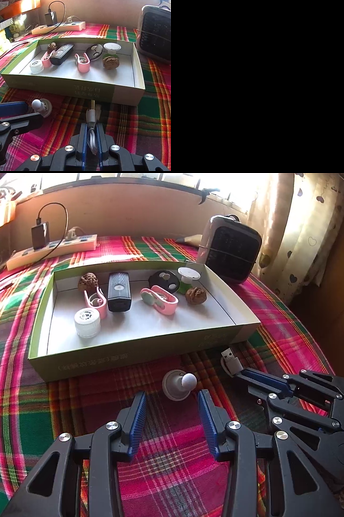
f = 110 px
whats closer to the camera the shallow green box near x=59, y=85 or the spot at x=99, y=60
The shallow green box near x=59, y=85.
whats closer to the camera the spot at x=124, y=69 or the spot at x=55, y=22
The spot at x=124, y=69.
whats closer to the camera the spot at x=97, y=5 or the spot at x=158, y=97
The spot at x=158, y=97.
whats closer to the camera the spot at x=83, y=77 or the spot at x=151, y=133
The spot at x=151, y=133.
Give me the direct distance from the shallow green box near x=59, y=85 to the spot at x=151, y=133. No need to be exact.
0.14 metres.
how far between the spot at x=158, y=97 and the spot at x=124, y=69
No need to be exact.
0.08 metres.
